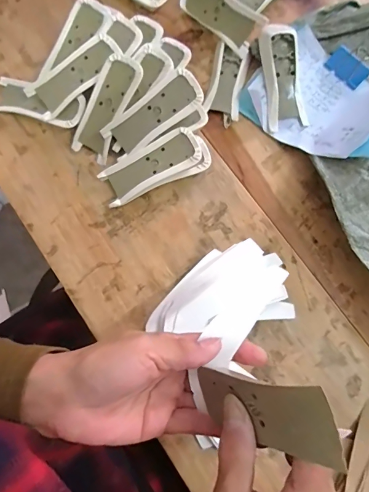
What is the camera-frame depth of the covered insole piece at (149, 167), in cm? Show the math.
Opposite edges: (109, 205), (202, 153)
True size across the line of sight ≈ 12.1 cm
Apparent size = sqrt((202 - 109)^2 + (205 - 153)^2) = 107 px
Focal length ≈ 350 px
Distance from the camera = focal length * true size / apparent size = 350 * 12.1 / 107 = 39.6 cm
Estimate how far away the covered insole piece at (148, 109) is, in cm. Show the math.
Opposite edges: (113, 145), (195, 78)
True size across the line of sight ≈ 11.9 cm
Apparent size = sqrt((195 - 113)^2 + (145 - 78)^2) = 106 px
Distance from the camera = focal length * true size / apparent size = 350 * 11.9 / 106 = 39.3 cm
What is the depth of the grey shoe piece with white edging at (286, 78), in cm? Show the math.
Opposite edges: (263, 27), (277, 131)
True size across the line of sight ≈ 12.6 cm
Apparent size = sqrt((277 - 263)^2 + (131 - 27)^2) = 105 px
Distance from the camera = focal length * true size / apparent size = 350 * 12.6 / 105 = 42.0 cm
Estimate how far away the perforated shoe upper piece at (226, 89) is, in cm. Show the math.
Opposite edges: (241, 46), (226, 126)
True size across the line of sight ≈ 10.1 cm
Apparent size = sqrt((241 - 226)^2 + (126 - 46)^2) = 81 px
Distance from the camera = focal length * true size / apparent size = 350 * 10.1 / 81 = 43.6 cm
